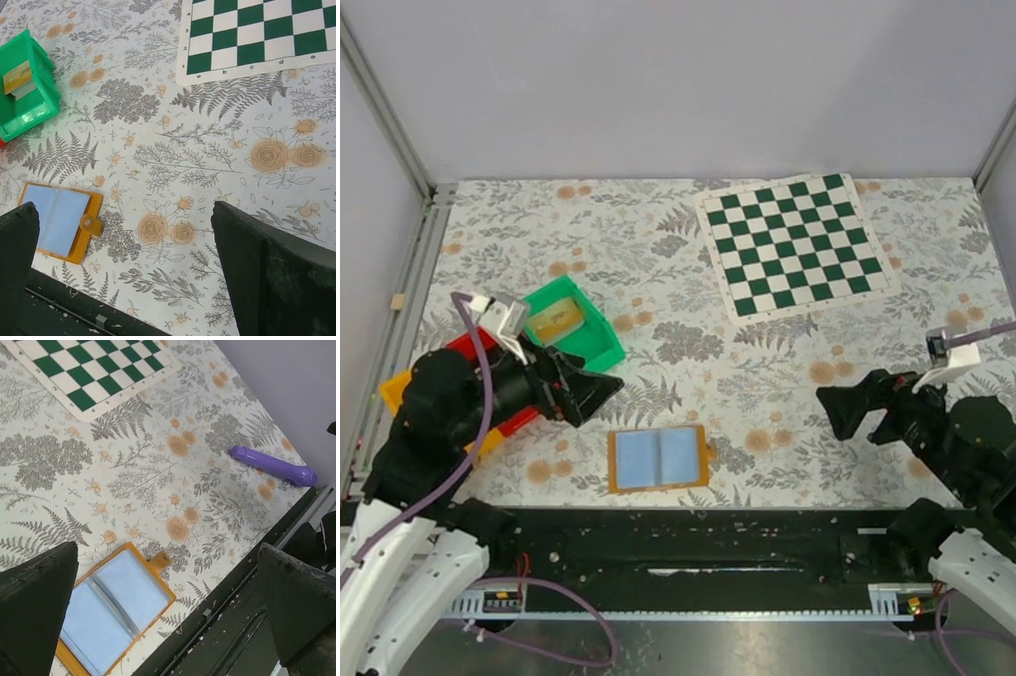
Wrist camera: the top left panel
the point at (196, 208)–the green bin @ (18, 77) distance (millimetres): 440
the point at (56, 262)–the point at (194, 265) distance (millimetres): 200
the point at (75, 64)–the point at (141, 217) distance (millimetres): 346
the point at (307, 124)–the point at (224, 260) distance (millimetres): 304
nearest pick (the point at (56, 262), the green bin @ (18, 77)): point at (56, 262)
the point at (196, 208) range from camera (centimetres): 39
